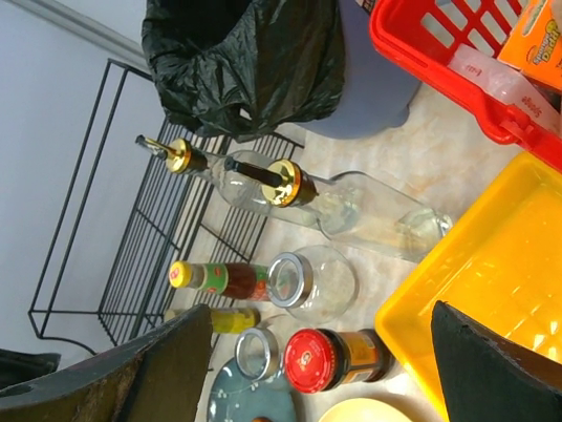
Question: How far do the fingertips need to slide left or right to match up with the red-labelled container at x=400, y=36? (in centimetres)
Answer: That's 5 centimetres right.

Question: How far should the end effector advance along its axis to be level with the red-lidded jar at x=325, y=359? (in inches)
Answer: The red-lidded jar at x=325, y=359 is 4 inches ahead.

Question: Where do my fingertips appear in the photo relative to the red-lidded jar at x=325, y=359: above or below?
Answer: The fingertips appear above the red-lidded jar at x=325, y=359 in the photo.

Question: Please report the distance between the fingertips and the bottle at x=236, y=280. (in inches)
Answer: About 17 inches from the bottle at x=236, y=280.

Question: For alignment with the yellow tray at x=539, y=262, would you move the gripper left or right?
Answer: Right, I think.

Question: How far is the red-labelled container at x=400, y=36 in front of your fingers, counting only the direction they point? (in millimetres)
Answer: 235 millimetres.

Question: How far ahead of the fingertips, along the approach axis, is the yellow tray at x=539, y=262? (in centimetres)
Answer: Close to 18 centimetres.

